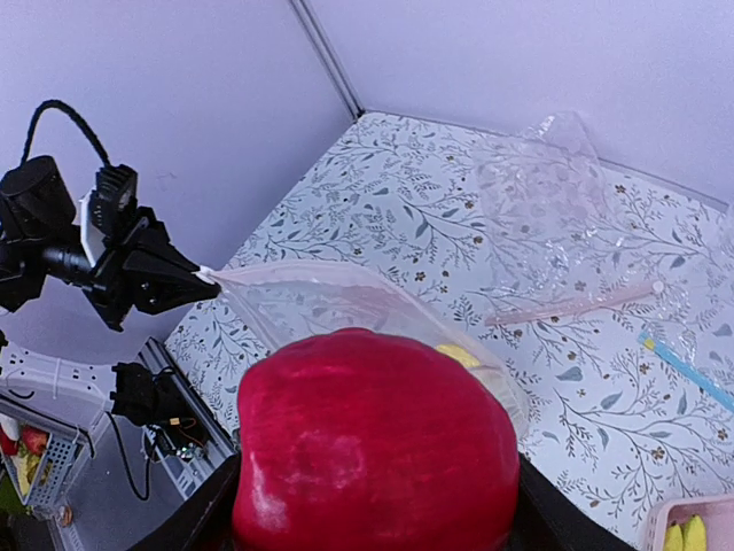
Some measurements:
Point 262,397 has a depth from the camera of 0.070m.
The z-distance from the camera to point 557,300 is 0.479m.
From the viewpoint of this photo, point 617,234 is 0.488m away.
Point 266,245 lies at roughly 0.764m from the camera.
